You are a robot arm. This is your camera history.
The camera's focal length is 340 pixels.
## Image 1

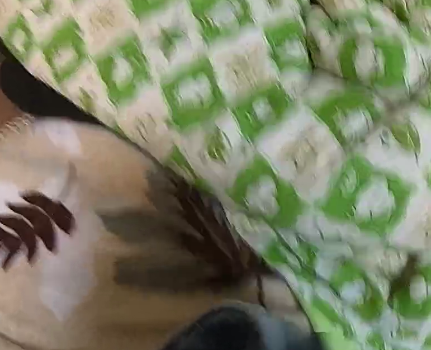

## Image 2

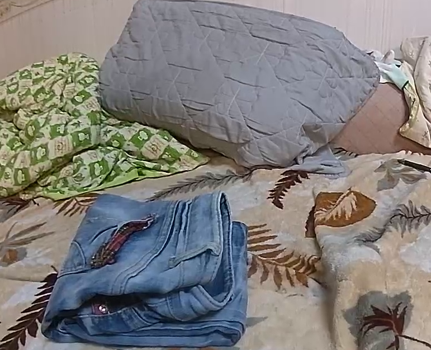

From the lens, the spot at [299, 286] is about 14.3in away.
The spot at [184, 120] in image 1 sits 8.7in from the camera.
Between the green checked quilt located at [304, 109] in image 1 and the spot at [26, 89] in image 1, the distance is 9.8in.
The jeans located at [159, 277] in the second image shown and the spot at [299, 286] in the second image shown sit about 6.3in from each other.
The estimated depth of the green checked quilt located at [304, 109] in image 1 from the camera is 7.8in.
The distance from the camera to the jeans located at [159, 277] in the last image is 12.0in.
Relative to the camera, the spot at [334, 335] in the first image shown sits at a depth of 7.8in.
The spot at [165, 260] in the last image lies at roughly 13.4in from the camera.
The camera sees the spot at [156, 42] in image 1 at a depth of 8.7in.
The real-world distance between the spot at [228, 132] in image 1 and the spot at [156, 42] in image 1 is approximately 3.2in.
